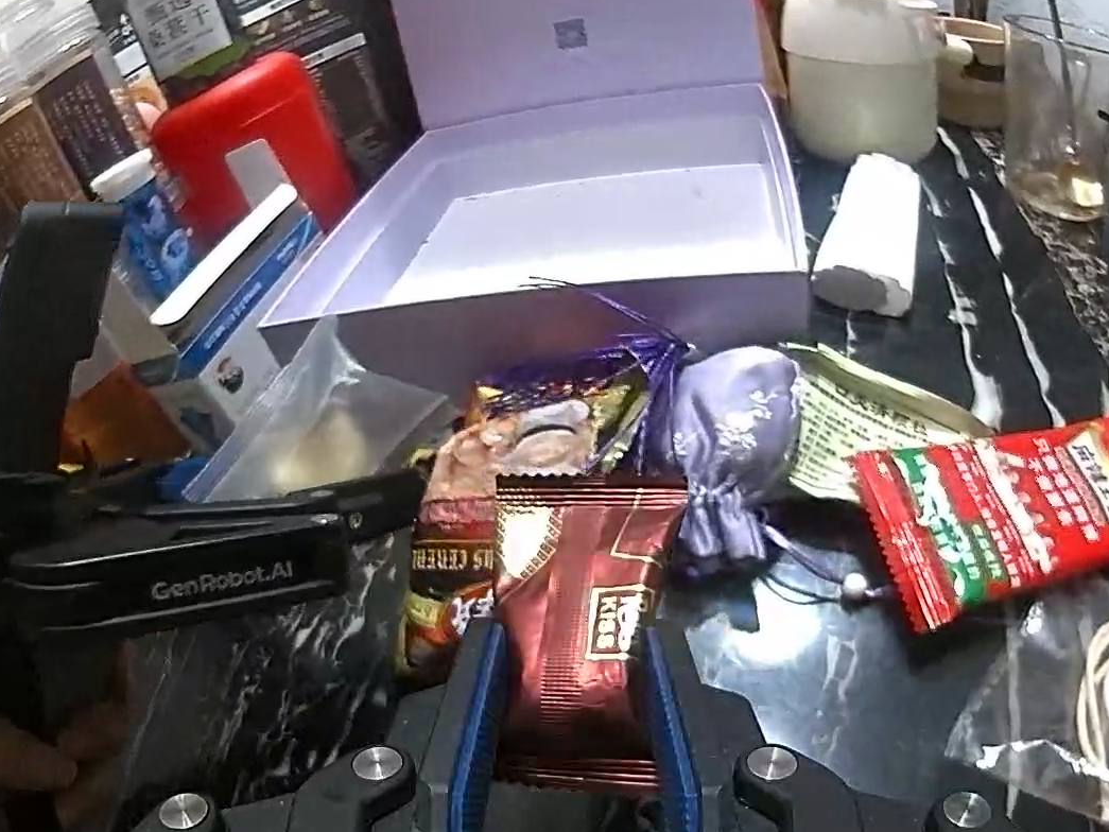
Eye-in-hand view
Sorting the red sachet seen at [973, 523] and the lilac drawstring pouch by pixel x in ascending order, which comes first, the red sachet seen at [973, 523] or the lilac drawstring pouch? the lilac drawstring pouch
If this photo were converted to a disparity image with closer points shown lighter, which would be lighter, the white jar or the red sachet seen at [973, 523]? the red sachet
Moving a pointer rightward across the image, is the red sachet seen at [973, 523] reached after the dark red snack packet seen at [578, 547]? yes
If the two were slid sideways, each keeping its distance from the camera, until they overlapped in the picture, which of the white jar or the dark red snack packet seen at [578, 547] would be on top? the dark red snack packet
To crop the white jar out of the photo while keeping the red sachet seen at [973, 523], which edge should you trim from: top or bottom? top
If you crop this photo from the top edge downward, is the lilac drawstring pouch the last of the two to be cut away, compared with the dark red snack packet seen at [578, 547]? no
